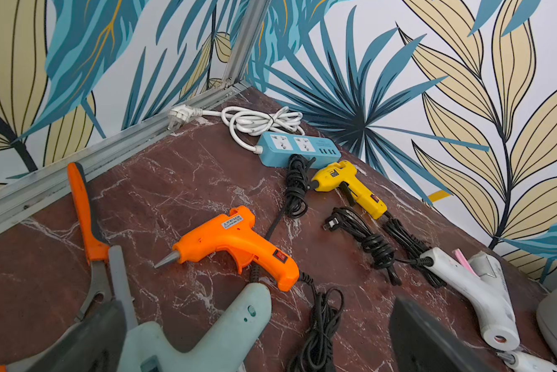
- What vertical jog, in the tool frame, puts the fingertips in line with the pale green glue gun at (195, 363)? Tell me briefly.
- Roughly 5.5 in down.
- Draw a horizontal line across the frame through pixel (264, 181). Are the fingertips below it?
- Yes.
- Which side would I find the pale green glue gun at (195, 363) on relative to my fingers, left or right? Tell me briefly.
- Left.
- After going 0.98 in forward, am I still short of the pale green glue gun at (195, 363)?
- Yes
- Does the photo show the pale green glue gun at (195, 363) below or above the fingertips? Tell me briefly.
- The pale green glue gun at (195, 363) appears below the fingertips in the photo.
